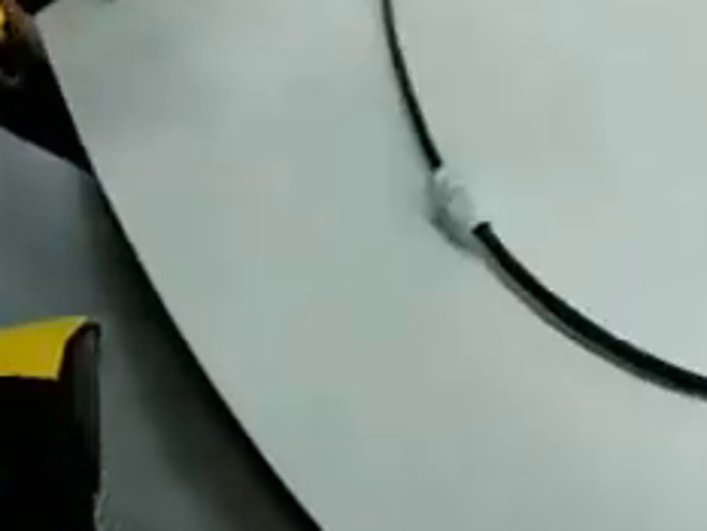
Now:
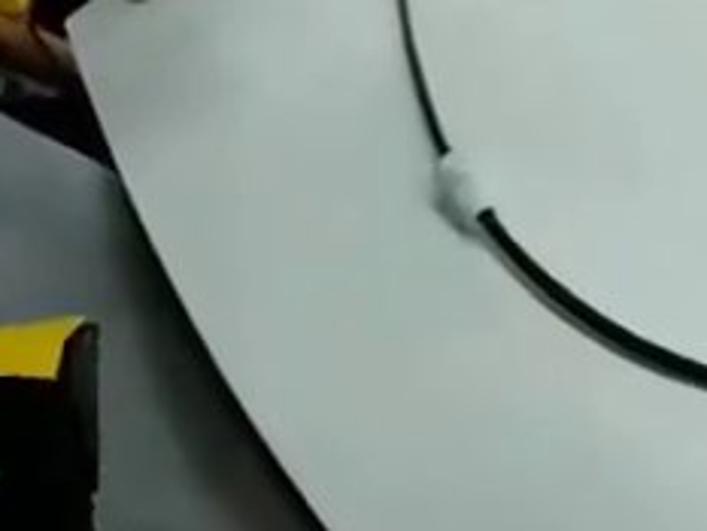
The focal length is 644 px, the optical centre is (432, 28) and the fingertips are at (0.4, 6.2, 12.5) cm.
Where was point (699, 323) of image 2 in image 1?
[687, 333]
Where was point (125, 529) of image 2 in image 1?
[123, 530]
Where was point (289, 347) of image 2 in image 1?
[282, 357]
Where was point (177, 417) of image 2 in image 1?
[163, 420]
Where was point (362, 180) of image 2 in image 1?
[347, 189]
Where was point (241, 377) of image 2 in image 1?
[227, 381]
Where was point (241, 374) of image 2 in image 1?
[227, 378]
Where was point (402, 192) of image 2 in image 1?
[391, 204]
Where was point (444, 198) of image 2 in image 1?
[439, 212]
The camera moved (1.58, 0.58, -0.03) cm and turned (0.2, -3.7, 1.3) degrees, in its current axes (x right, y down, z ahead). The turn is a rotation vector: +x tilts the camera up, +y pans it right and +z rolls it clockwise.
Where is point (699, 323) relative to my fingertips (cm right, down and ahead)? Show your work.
In image 1: (687, 333)
Lens distortion: too large to triangulate
Depth ≈ 19.2 cm
Right of the camera ≈ 9.2 cm
Down from the camera ≈ 10.2 cm
Offset = (right, down, depth) - fingertips = (9.2, 10.2, 19.2) - (0.4, 6.2, 12.5) = (8.8, 4.0, 6.7) cm
Is that point where the fingertips would close? no
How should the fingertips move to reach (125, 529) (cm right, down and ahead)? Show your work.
In image 1: (123, 530)
Lens distortion: large, but it has little effect on this depth
With the camera's turn undone = (123, 530) rotated by (-0.2, 3.7, -1.3) degrees = (183, 526)
Shift in x = 183 - 125 = 58 px
Pixels from centre = 183 - 432 = -249 px
Depth = (focal length × move right - pixels from centre × move ahead) / shift = (644 × 1.58 - (-249) × (-0.03)) / 58 = (1017.52 - 7.47) / 58 = 1010.05 / 58 = 17.4 cm
Right of the camera ≈ -12.1 cm
Down from the camera ≈ 19.7 cm
Offset = (right, down, depth) - fingertips = (-12.1, 19.7, 17.4) - (0.4, 6.2, 12.5) = (-12.5, 13.5, 4.9) cm
Is that point where the fingertips would close? no
